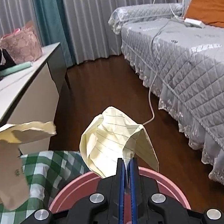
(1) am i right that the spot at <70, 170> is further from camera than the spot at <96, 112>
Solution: no
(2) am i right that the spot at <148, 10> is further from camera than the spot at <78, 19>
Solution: no
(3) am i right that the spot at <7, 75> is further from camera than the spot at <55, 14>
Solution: no
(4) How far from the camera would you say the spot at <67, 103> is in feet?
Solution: 4.3 feet
